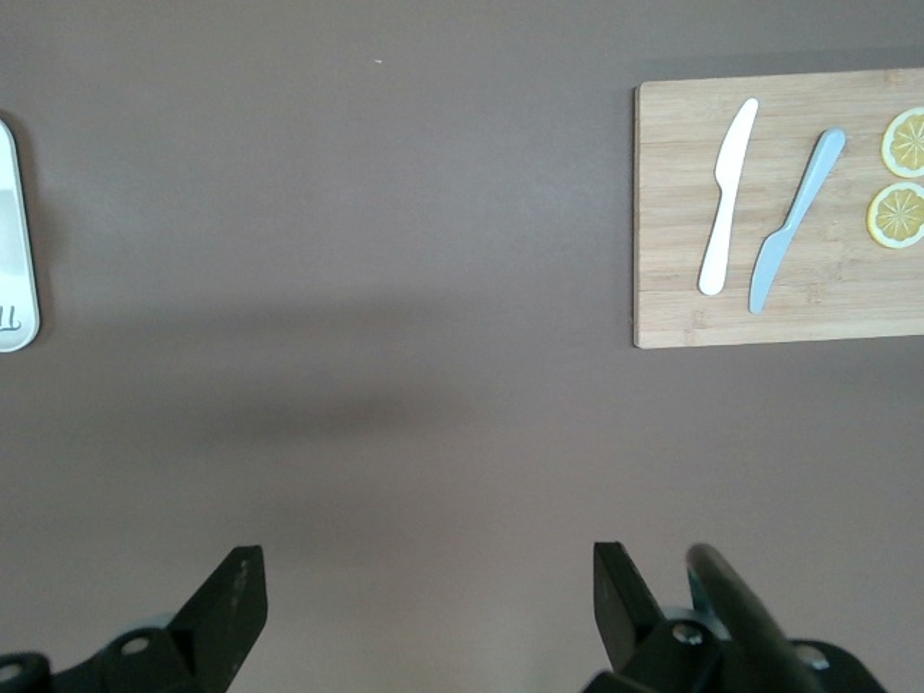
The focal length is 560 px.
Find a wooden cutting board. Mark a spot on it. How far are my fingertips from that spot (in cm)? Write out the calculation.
Where the fingertips would meet: at (428, 552), depth ≈ 16.4 cm
Wooden cutting board: at (842, 288), depth ≈ 51.9 cm
Forward = object depth − fingertip depth = 51.9 − 16.4 = 35.5 cm
Right of the fingertips ≈ 36.4 cm
Down from the fingertips ≈ -11.7 cm
Total distance = √(forward² + right² + down²) = √(35.5² + 36.4² + (-11.7)²) = 52.2 cm
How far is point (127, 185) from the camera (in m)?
0.507
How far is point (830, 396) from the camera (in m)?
0.551
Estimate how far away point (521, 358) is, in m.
0.541
